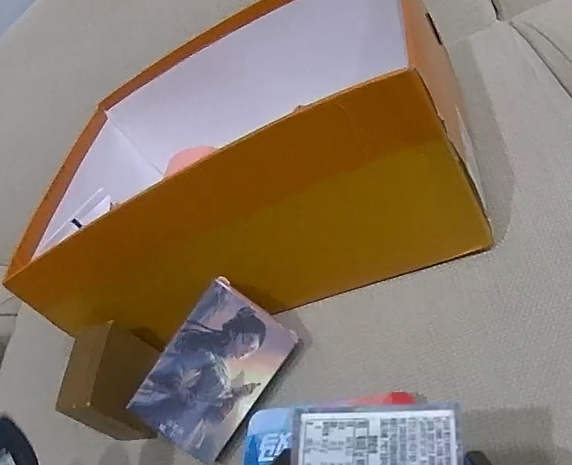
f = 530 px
### From this vantage point, how far off is the spot at pixel [110, 462]?
Roughly 333 millimetres.

### Find which of the spot at pixel [275, 265] and the spot at pixel [395, 206] lies farther from the camera.
The spot at pixel [275, 265] is deeper.

### which is deeper the spot at pixel [173, 417] or the spot at pixel [560, 131]
The farther one is the spot at pixel [560, 131].

